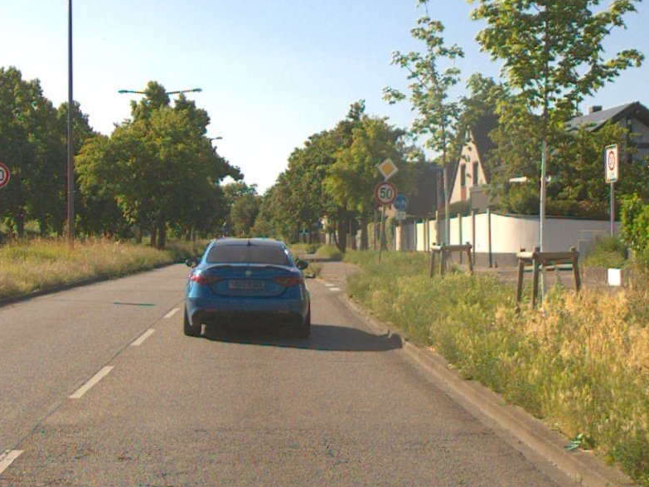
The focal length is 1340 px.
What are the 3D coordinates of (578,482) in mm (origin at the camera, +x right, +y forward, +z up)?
(1633, 8757, -1465)

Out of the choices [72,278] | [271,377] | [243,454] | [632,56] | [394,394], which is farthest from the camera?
[72,278]

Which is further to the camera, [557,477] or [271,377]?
[271,377]

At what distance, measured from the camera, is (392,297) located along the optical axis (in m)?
23.3

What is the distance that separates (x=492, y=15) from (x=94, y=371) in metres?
6.58

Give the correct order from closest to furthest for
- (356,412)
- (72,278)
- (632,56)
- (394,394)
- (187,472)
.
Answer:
1. (187,472)
2. (356,412)
3. (394,394)
4. (632,56)
5. (72,278)

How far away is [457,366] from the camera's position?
14.7 meters

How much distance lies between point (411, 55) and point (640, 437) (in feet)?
59.2

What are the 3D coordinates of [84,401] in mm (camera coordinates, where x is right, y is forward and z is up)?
(-2182, 12053, -1360)

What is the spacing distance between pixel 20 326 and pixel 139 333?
2521 mm

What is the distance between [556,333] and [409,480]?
4989 millimetres

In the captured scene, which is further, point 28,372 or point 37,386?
point 28,372

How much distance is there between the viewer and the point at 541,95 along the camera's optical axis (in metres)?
17.3

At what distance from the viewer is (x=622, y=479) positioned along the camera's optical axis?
8141 mm

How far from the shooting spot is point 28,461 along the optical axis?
351 inches

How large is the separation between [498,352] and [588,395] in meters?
3.69

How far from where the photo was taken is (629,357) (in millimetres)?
10935

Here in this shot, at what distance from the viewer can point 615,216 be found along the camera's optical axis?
3802 centimetres

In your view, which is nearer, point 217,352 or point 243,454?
point 243,454

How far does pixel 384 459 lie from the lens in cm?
947

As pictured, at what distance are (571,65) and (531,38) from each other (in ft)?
2.41

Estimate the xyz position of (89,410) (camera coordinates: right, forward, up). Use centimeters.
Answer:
(-201, 1136, -136)

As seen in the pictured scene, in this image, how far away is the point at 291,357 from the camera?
1696 cm
